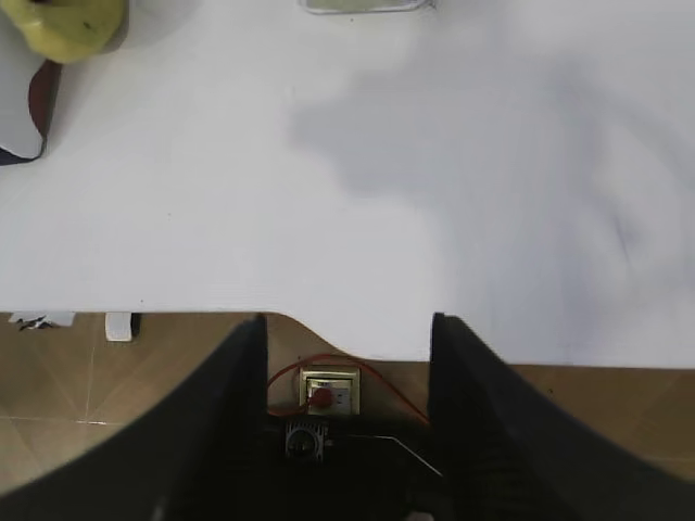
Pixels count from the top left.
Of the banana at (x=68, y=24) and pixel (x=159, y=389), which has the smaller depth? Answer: The closer one is the banana at (x=68, y=24).
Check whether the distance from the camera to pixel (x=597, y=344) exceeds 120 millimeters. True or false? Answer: true
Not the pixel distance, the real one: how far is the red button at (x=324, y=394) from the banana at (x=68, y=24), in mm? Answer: Estimated: 828 millimeters.
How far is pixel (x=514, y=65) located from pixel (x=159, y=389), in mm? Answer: Straight line: 1035 millimeters.
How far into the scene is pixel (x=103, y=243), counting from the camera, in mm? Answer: Roughly 337 millimeters from the viewpoint.
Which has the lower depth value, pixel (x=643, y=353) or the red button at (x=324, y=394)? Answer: It looks like pixel (x=643, y=353) is nearer.
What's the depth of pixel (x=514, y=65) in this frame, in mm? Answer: I'd say 291 millimeters.
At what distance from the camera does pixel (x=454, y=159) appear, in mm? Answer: That's 292 millimeters.
